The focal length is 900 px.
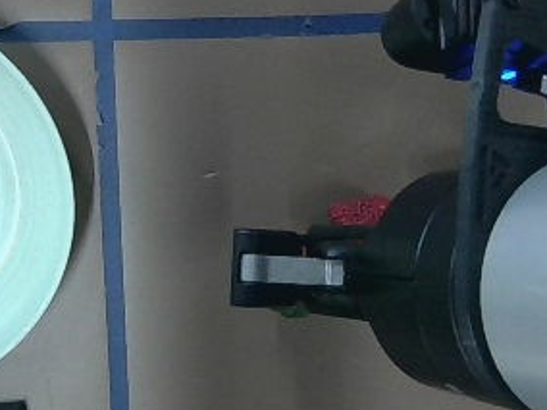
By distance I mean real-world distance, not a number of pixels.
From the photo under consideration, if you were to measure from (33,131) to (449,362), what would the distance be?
0.822 feet

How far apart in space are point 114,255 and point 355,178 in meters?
0.129

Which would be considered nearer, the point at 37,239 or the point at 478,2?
the point at 478,2

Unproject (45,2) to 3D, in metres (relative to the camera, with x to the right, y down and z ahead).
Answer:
(-0.109, -0.097, 0.426)

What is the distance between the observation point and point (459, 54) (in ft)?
0.894

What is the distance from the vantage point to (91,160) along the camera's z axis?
1.464 feet

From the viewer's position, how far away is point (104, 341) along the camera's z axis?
1.540ft

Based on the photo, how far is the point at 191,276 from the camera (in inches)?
18.32

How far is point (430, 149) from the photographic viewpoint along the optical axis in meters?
0.462

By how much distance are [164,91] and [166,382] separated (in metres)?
0.155

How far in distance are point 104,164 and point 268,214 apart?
87mm

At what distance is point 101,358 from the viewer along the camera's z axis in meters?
0.472

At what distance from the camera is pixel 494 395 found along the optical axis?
24.4cm

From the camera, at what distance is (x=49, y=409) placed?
1.559ft

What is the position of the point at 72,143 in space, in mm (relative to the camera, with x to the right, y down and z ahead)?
(-100, -31, 443)

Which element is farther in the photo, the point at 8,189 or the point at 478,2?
the point at 8,189

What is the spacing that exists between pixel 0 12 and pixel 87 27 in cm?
4.2

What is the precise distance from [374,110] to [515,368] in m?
0.245

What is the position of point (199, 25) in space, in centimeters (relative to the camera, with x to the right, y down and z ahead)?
(-3.6, -8.7, 43.6)

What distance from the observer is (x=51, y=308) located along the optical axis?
46.2cm

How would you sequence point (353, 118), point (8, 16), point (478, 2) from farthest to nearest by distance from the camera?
point (353, 118), point (8, 16), point (478, 2)

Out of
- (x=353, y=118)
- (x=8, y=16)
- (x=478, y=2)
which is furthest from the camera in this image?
(x=353, y=118)

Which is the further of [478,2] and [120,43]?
[120,43]
